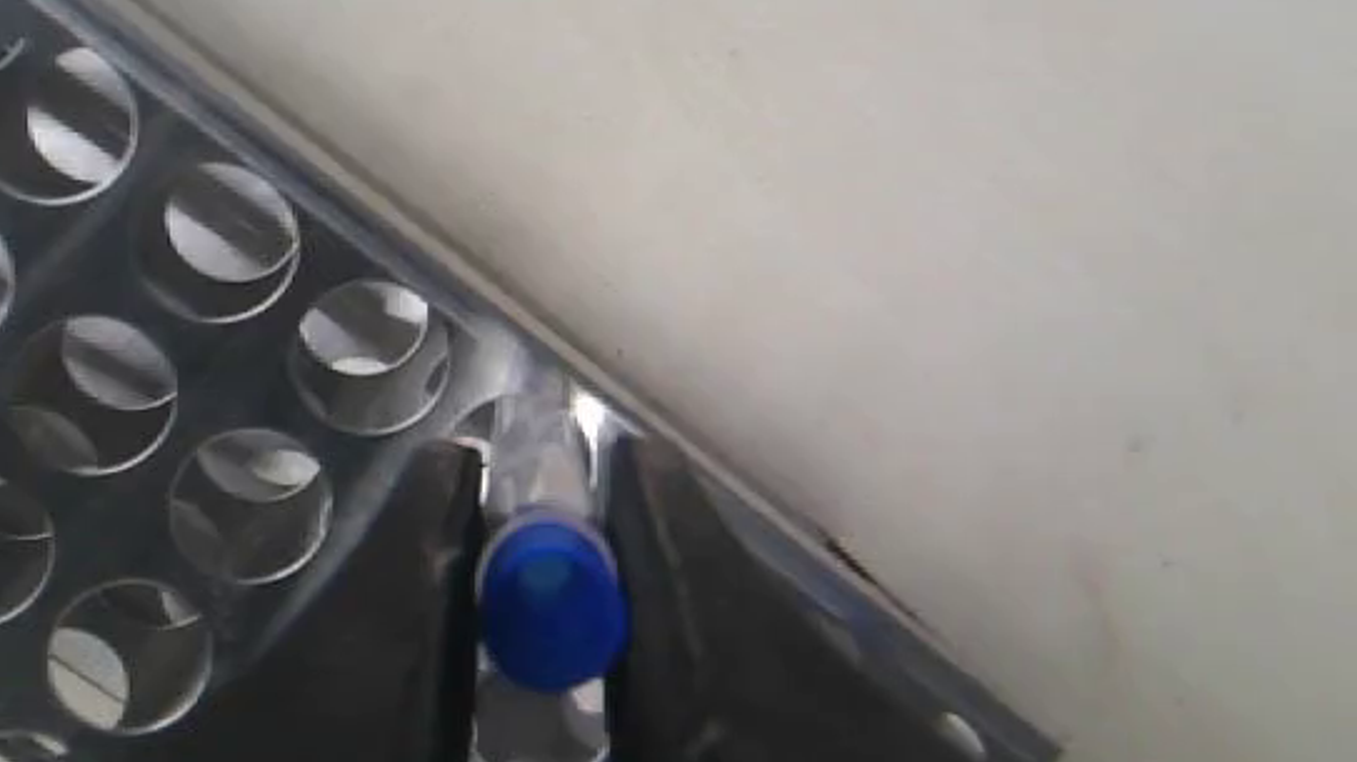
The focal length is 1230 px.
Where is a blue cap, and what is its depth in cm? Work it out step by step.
Location: (553, 620)
Opposite edges: (553, 518), (553, 690)
Size in pixels = 690 - 518 = 172 px
True size ≈ 1.3 cm
Distance from the camera = focal length × true size / size in pixels = 1230 × 1.3 / 172 = 9.3 cm
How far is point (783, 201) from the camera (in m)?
0.264
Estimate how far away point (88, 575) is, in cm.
16.7
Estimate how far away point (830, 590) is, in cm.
18.0
